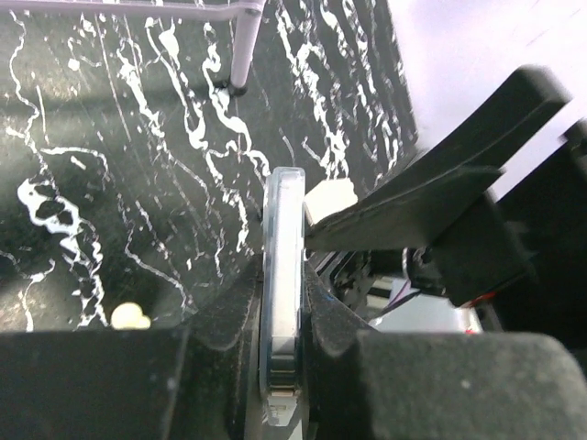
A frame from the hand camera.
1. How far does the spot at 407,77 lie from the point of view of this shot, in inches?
24.1 inches
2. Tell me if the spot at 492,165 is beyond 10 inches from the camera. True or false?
false
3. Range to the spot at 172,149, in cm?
28.9 centimeters
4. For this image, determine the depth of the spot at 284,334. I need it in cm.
8.9 centimeters
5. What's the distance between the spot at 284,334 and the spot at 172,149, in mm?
236 millimeters
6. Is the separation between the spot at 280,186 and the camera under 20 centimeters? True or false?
true
